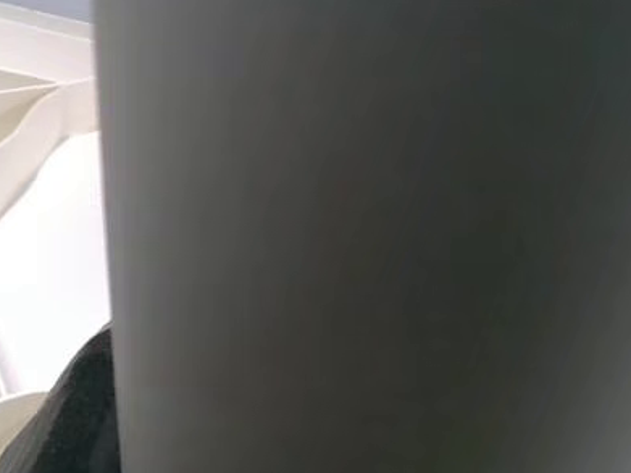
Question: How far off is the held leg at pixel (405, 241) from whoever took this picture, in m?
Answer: 0.047 metres

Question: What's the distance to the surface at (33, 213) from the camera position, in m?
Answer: 0.287 metres

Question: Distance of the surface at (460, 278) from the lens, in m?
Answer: 0.049 metres

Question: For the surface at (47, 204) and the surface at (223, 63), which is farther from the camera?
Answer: The surface at (47, 204)

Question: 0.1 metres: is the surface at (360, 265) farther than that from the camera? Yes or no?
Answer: No

